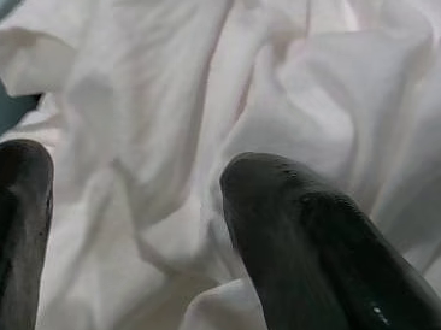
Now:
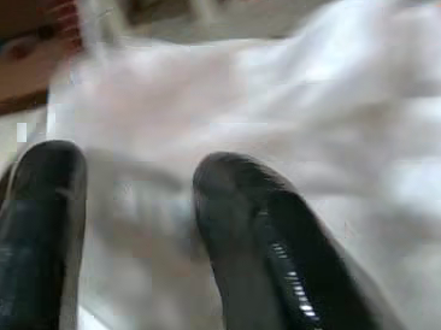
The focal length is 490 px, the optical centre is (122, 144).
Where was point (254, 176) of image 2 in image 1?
on the gripper
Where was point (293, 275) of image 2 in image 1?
on the gripper
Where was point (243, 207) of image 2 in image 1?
on the gripper
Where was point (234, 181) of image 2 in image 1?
on the gripper
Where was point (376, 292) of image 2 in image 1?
on the gripper
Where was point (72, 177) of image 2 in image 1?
on the gripper
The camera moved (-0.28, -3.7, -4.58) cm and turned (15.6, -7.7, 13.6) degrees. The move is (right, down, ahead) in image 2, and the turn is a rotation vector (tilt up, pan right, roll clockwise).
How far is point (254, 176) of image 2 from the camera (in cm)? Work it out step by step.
Match in image 1: it moves with the camera, so can't triangulate
Depth by eye ≈ 8.2 cm
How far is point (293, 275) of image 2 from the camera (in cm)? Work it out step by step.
Match in image 1: it moves with the camera, so can't triangulate
Depth by eye ≈ 6.2 cm
